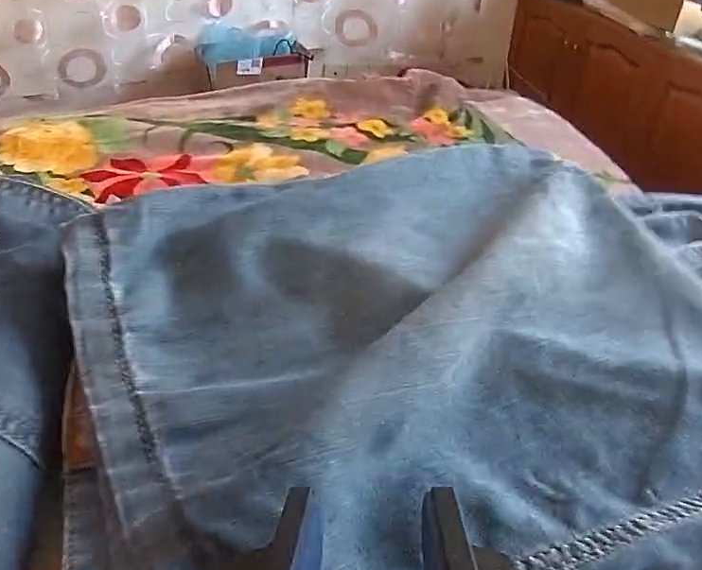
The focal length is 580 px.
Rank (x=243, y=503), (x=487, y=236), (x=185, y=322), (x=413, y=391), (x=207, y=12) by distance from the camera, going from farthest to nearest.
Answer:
(x=207, y=12), (x=487, y=236), (x=185, y=322), (x=413, y=391), (x=243, y=503)

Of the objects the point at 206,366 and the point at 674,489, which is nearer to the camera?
the point at 674,489

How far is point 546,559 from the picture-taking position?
0.452 feet

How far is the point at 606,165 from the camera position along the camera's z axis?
3.873 feet

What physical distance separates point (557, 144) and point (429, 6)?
3.181ft

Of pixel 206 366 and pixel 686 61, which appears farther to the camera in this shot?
pixel 686 61

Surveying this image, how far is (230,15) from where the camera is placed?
1745 mm

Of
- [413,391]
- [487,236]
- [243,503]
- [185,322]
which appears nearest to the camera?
[243,503]

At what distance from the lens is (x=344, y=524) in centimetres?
14.2

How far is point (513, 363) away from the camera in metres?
0.19

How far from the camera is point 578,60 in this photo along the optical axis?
5.828ft

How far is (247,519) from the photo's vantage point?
143mm

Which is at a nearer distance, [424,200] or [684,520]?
[684,520]

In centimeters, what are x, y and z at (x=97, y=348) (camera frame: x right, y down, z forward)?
(-8.7, 2.0, 18.8)

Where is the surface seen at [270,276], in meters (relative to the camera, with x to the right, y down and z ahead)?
(-0.031, -0.004, 0.224)

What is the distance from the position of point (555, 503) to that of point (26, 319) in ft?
0.63

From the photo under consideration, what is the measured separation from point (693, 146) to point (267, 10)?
136.8 cm

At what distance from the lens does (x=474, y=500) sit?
0.15 m

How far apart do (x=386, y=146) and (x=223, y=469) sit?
0.98 metres

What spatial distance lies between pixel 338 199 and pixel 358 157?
0.79 metres

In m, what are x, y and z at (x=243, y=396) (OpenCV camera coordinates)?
(-0.035, 0.036, 0.187)

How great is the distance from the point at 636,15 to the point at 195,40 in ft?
4.55

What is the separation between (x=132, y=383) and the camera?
0.18 m
